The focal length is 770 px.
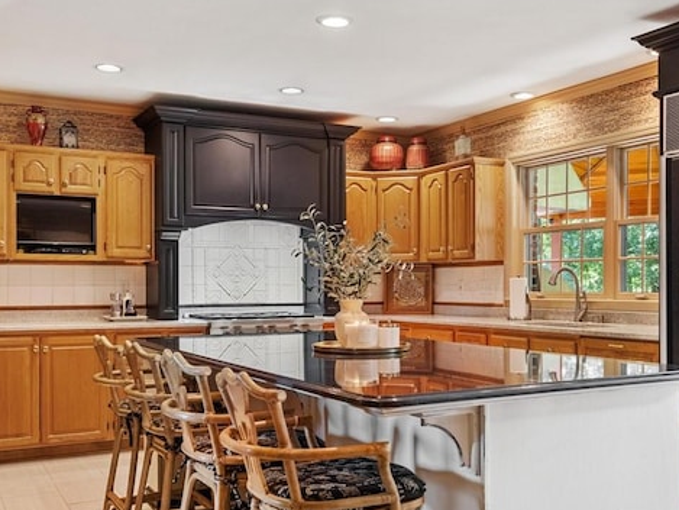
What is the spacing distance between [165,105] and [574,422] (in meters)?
4.29

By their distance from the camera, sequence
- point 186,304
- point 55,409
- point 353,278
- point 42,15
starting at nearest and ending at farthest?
point 353,278
point 42,15
point 55,409
point 186,304

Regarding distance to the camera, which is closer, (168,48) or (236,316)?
(168,48)

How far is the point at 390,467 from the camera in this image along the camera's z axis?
2.12 meters

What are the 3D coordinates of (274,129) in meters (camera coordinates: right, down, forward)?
(-0.52, -0.99, 6.11)

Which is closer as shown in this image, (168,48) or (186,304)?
(168,48)

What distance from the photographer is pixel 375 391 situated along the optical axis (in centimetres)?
204

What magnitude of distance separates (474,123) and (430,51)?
202 centimetres

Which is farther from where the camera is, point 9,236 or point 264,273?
point 264,273

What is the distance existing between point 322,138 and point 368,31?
7.18 feet

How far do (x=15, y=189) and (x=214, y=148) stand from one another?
1.45m

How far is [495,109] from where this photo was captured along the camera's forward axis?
20.2ft

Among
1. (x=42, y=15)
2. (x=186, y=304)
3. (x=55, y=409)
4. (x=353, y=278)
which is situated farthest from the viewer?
(x=186, y=304)

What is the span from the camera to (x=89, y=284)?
5.87 meters

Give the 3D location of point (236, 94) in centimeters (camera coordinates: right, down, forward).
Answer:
(-74, -116, 559)

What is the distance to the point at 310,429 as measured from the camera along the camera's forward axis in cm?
278

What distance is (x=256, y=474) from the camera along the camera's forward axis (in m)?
2.09

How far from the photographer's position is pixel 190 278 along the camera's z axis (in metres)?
6.09

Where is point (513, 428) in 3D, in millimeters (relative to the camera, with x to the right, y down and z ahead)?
(500, 498, 2194)

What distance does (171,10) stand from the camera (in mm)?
3852

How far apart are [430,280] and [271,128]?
6.69 feet

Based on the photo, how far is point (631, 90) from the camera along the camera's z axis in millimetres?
5046

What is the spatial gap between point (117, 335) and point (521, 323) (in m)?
2.80
